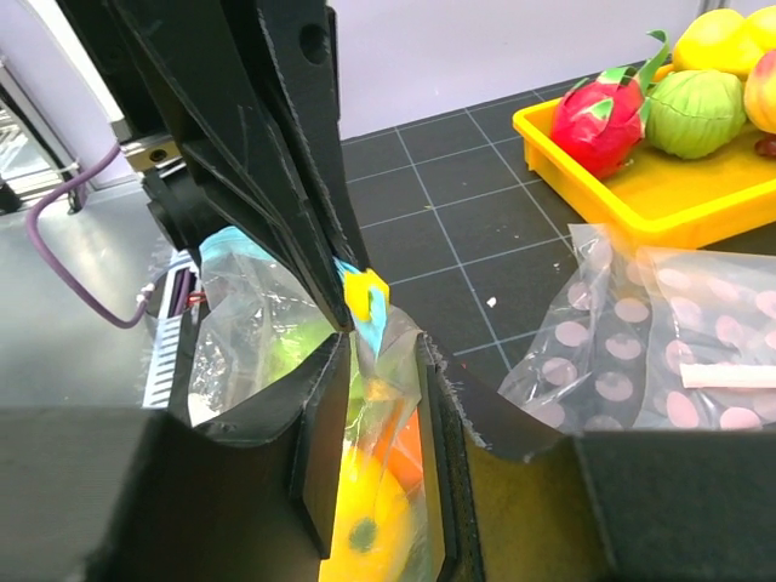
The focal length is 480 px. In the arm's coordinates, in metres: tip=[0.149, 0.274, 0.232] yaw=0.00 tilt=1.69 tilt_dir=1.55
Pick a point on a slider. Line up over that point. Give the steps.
Slider: pixel (365, 295)
Going straight down, the gripper lands at: (381, 347)
Gap right in the image ≈ 0.001 m
Gap up in the image ≈ -0.008 m (as if seen from straight overhead; perspective puts the point's pixel above the landing spot)
Image right, in the arm's axes = (cos(yaw), sin(yaw)) = (cos(0.00), sin(0.00)) = (1.000, 0.000)
Image up, in the arm's axes = (-sin(yaw), cos(yaw)) = (0.000, 1.000)
Move = gap right × image right + gap up × image up = 0.001 × (1.000, 0.000) + (-0.008) × (0.000, 1.000) = (0.001, -0.008) m
Goal = tip + move = (0.149, 0.274) + (0.001, -0.008) = (0.150, 0.266) m
Length of the move = √(0.001² + (-0.008)²) = 0.008 m
Lined up before moving (within 0.02 m)? 0.008 < 0.02, so yes
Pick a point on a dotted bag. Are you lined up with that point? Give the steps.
Dotted bag: pixel (655, 352)
Going straight down, the gripper lands at: (381, 347)
Gap right in the image ≈ 0.167 m
Gap up in the image ≈ 0.119 m
Image right, in the arm's axes = (cos(yaw), sin(yaw)) = (cos(0.00), sin(0.00)) = (1.000, 0.000)
Image up, in the arm's axes = (-sin(yaw), cos(yaw)) = (0.000, 1.000)
Move = gap right × image right + gap up × image up = 0.167 × (1.000, 0.000) + 0.119 × (0.000, 1.000) = (0.167, 0.119) m
Goal = tip + move = (0.149, 0.274) + (0.167, 0.119) = (0.316, 0.393) m
Length of the move = √(0.167² + 0.119²) = 0.205 m
Lined up (within 0.02 m)? 0.205 ≥ 0.02, so no
